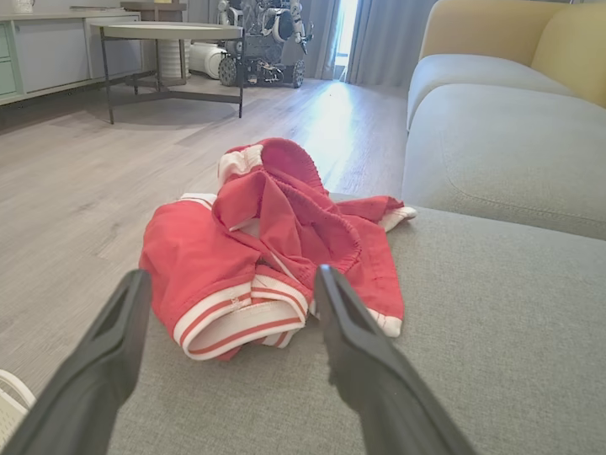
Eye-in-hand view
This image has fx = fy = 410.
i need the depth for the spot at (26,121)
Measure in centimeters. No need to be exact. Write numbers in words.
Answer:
one hundred ninety-seven centimetres
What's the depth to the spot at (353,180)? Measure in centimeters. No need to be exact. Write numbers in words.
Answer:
one hundred sixty-five centimetres
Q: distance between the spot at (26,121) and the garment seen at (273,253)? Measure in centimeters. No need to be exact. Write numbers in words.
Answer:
two hundred twenty-nine centimetres
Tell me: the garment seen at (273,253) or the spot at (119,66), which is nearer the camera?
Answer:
the garment seen at (273,253)
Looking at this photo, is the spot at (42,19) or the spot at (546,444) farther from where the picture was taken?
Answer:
the spot at (42,19)
